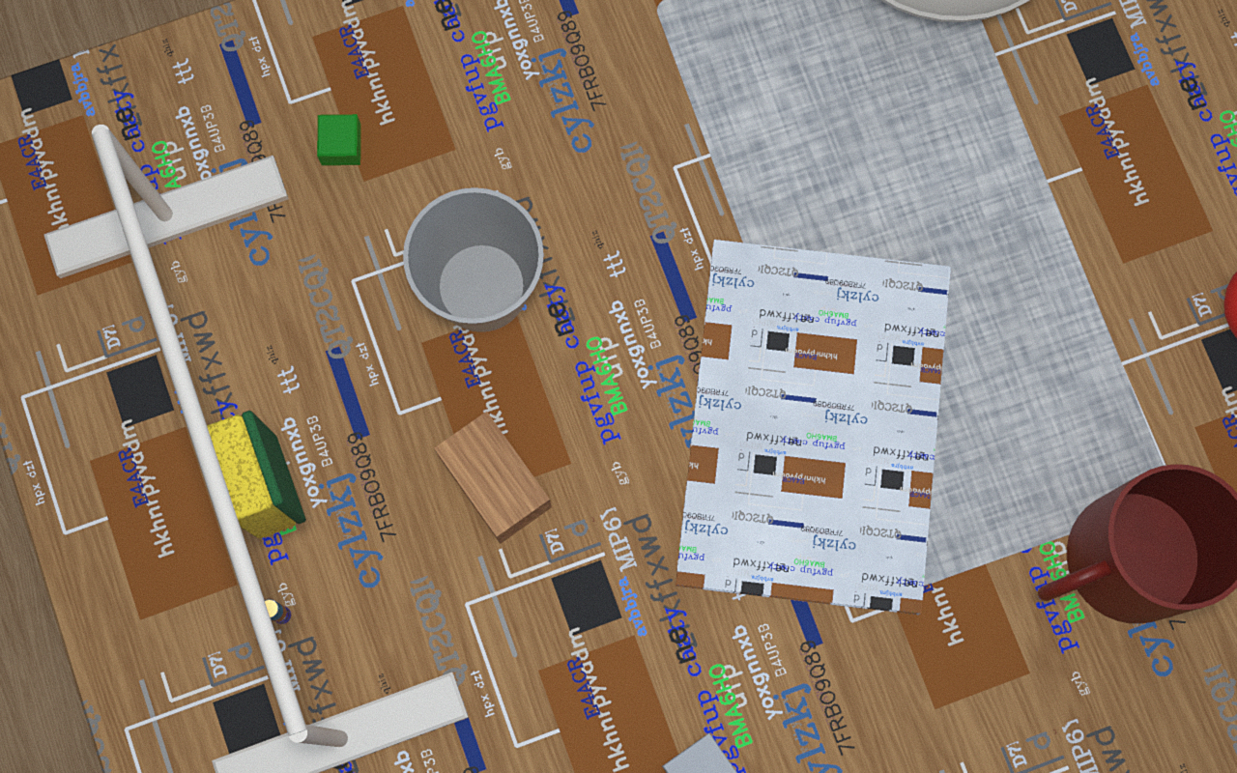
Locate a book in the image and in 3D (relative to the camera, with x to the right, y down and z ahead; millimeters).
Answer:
(815, 427), at (128, 27, 1238)

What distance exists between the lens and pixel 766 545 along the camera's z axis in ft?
4.011

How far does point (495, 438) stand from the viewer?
121.0 centimetres

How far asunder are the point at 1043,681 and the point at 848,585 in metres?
0.139

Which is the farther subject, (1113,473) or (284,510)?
(1113,473)

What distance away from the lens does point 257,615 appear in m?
1.046

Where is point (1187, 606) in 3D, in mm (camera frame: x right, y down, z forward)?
(335, 130, 1121)

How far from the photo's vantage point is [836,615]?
4.023 feet

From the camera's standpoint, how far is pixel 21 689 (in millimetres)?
2065

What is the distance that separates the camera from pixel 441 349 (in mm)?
1261

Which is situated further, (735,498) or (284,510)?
(735,498)

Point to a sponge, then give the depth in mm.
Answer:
(256, 474), 1078 mm

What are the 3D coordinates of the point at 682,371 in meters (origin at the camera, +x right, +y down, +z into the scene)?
(0.042, -0.010, 1.258)

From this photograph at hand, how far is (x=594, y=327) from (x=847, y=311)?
0.167m

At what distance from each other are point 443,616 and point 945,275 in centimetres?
39.8

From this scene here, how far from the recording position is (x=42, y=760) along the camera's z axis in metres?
2.049

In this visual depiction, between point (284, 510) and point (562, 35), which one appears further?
point (562, 35)

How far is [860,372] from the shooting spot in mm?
1246

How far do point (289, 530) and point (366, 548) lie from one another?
0.170 feet
